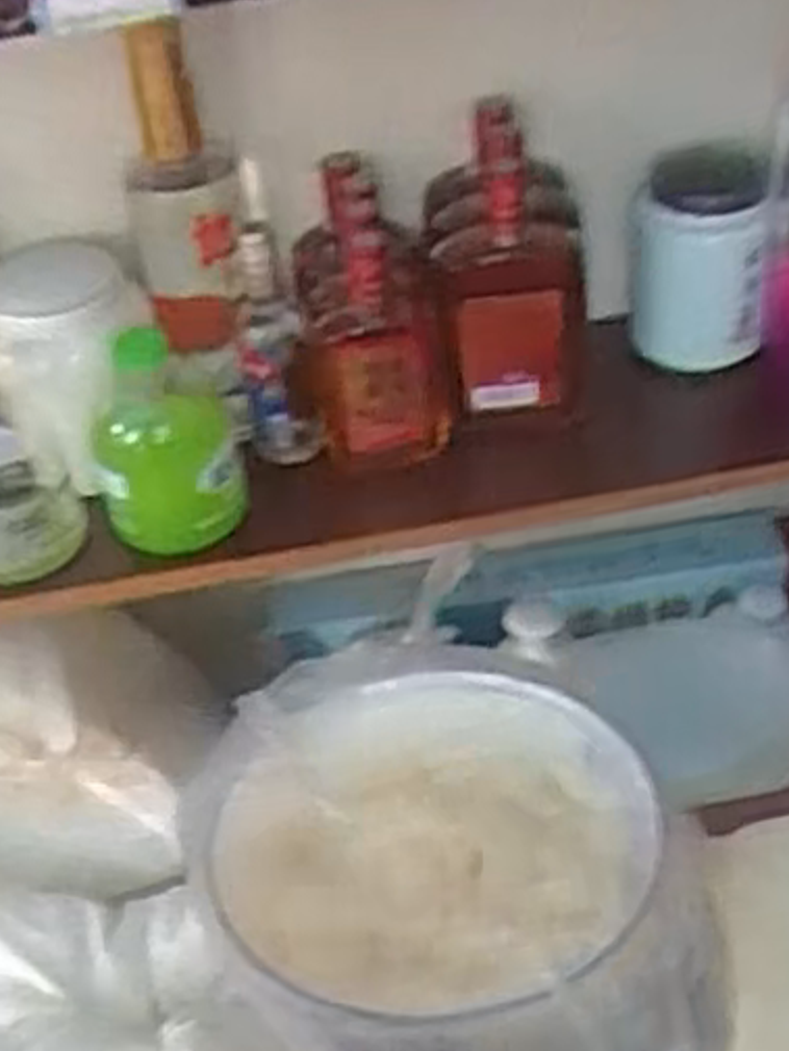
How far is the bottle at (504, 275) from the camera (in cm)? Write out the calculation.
Edges: (480, 99), (550, 411)
True size ≈ 19.2 cm
Size in the image = sqrt((550 - 480)^2 + (411 - 99)^2) = 320 px
Focal length ≈ 1400 px
Depth = focal length * true size / size in the image = 1400 * 19.2 / 320 = 84.0 cm
